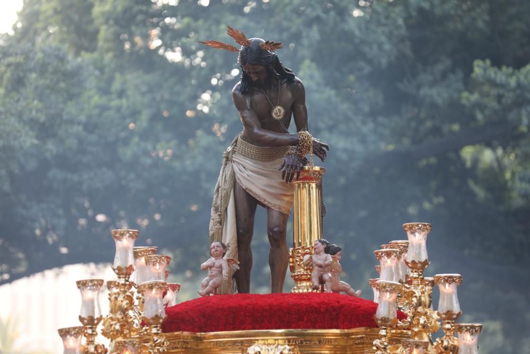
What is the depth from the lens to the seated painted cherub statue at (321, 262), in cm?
1161.7
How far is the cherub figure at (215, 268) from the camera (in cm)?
1201.6
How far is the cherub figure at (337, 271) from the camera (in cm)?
1177.3
